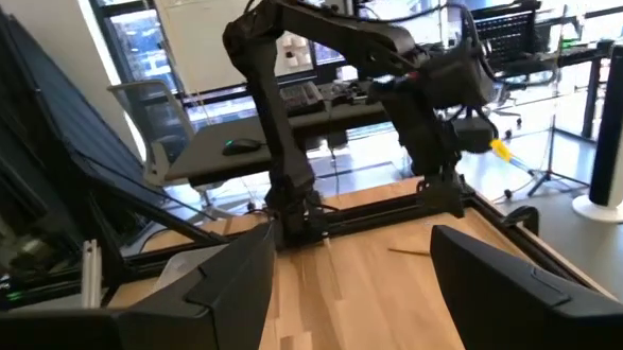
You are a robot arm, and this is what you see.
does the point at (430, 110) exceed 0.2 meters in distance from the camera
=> yes
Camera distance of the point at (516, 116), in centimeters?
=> Depth: 329.5 centimeters.
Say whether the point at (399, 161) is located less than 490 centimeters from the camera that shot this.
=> yes
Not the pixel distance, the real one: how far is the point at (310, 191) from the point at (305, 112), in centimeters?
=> They're about 51.7 centimeters apart.
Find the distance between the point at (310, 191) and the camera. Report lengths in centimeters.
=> 67.9 centimeters, roughly.
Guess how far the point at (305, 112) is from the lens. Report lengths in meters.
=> Roughly 1.138 meters.
